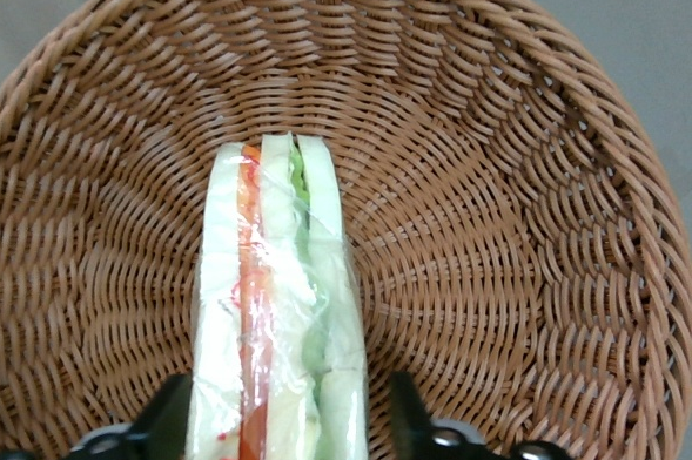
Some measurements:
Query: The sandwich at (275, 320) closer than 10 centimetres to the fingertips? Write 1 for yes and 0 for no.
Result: 1
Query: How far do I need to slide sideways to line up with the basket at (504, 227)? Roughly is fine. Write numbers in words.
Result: Ten centimetres right
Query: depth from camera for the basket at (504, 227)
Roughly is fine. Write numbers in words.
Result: Twenty-one centimetres
